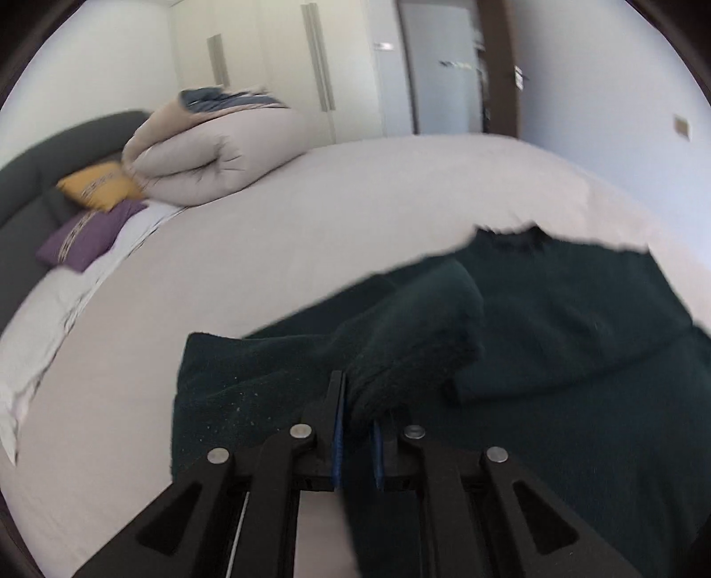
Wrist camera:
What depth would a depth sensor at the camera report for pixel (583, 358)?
roughly 16.0 cm
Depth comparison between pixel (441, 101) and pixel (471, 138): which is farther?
pixel (441, 101)
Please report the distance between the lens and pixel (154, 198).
roughly 82.2 cm
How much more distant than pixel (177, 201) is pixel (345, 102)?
roughly 97.1 cm
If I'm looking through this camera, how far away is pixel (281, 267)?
roughly 35.0 cm
